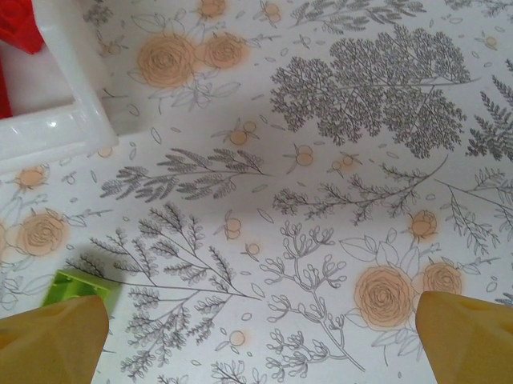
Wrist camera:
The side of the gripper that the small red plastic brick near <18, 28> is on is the left.
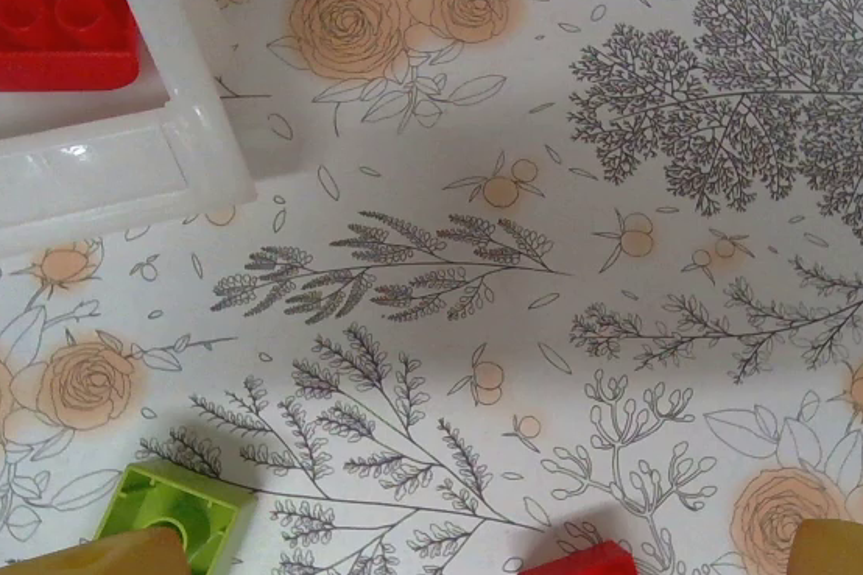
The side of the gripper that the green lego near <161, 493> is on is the left.
